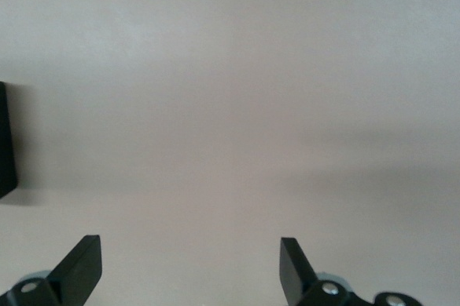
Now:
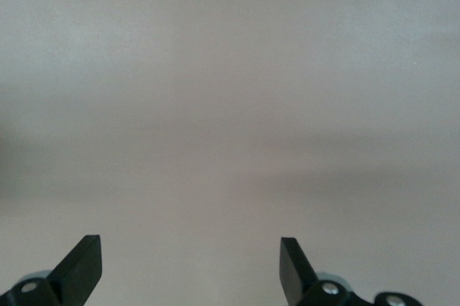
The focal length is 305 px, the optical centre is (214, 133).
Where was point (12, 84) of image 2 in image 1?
[77, 82]
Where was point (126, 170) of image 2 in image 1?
[182, 164]
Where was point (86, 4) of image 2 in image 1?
[145, 2]
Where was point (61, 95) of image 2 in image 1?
[121, 92]
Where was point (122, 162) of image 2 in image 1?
[178, 156]
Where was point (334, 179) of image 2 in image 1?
[398, 175]
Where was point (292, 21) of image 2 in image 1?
[354, 10]
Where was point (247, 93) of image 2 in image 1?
[305, 87]
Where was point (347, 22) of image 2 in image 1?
[415, 7]
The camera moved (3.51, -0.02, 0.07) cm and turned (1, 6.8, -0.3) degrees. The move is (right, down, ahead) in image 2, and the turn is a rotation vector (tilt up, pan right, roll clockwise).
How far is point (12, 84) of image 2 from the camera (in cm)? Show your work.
In image 1: (77, 82)
Lens distortion: small
With the camera's turn undone = (77, 82) rotated by (-1, -6.8, 0.3) degrees = (32, 84)
Parallax in x = 32 - 12 = 20 px
Pixels from centre = 32 - 214 = -182 px
Depth = (focal length · move right - pixels from centre · move ahead) / parallax = (305 · 3.51 - (-182) · 0.07) / 20 = (1070.55 - (-12.74)) / 20 = 1083.29 / 20 = 54.2 cm
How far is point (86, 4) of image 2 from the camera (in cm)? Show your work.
In image 1: (145, 2)
Lens distortion: small
With the camera's turn undone = (145, 2) rotated by (-1, -6.8, 0.3) degrees = (107, 3)
Parallax in x = 107 - 86 = 21 px
Pixels from centre = 107 - 214 = -107 px
Depth = (focal length · move right - pixels from centre · move ahead) / parallax = (305 · 3.51 - (-107) · 0.07) / 21 = (1070.55 - (-7.49)) / 21 = 1078.04 / 21 = 51.3 cm
